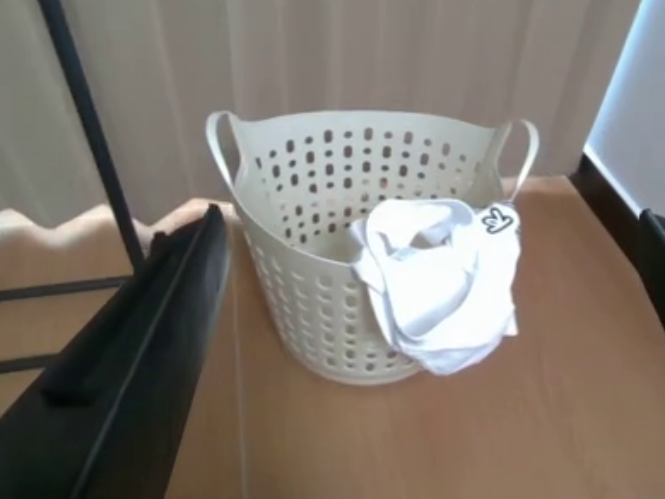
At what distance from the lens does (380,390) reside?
3.003 ft

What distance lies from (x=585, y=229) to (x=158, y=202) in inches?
36.46

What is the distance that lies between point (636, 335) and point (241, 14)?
898 mm

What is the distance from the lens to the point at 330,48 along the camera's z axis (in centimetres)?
101.2

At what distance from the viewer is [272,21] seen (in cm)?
97.8

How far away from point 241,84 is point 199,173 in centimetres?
24.6

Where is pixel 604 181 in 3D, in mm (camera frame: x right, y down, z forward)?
(609, -151, 1191)

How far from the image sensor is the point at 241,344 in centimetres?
99.7

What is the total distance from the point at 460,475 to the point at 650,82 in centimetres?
80.6

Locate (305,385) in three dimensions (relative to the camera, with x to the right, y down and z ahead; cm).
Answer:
(-4.3, 22.7, 93.2)

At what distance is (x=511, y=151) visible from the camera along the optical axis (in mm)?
832

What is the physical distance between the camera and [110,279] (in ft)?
3.566

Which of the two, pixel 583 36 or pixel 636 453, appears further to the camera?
pixel 583 36

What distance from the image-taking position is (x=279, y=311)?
840mm

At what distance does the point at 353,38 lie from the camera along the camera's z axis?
1.003 meters

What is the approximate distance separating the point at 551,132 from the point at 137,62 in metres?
0.843

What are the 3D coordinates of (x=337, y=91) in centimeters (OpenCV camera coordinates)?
(1.3, -30.2, 107.7)

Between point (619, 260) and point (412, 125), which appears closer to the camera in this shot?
point (412, 125)

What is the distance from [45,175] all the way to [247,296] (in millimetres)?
456

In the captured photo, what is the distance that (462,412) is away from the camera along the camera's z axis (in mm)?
877
